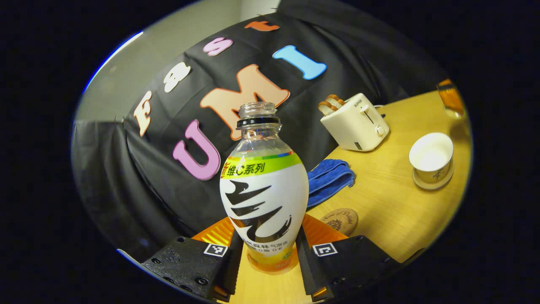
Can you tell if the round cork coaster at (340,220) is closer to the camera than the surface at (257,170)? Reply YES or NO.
NO.
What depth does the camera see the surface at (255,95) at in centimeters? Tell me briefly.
About 55.3cm.
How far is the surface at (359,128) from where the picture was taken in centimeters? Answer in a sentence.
I'd say 29.3cm.
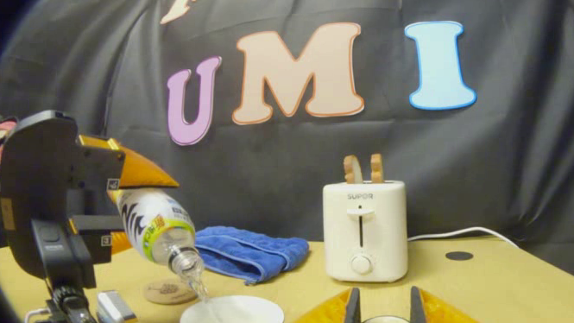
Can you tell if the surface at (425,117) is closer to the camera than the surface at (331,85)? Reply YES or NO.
YES.
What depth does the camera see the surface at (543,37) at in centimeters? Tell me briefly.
About 46.8cm.
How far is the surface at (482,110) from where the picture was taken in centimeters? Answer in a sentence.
I'd say 57.6cm.
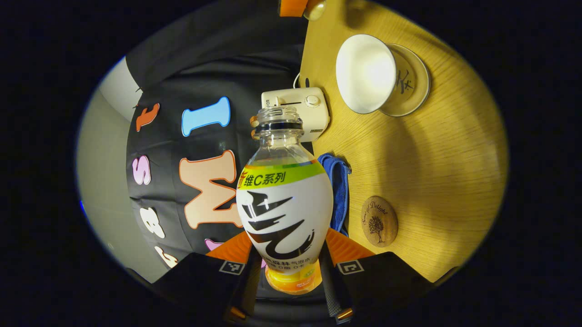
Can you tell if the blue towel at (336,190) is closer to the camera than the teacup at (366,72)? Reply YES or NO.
NO.
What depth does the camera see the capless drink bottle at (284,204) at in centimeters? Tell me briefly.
About 7.3cm.
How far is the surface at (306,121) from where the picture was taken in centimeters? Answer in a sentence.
I'd say 30.7cm.
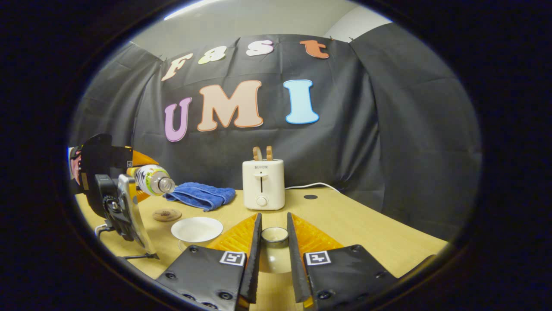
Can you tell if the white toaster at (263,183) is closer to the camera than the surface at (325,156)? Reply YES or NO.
YES.
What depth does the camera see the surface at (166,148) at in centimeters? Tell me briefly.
About 73.2cm.
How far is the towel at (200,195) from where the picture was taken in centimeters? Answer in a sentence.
I'd say 43.7cm.
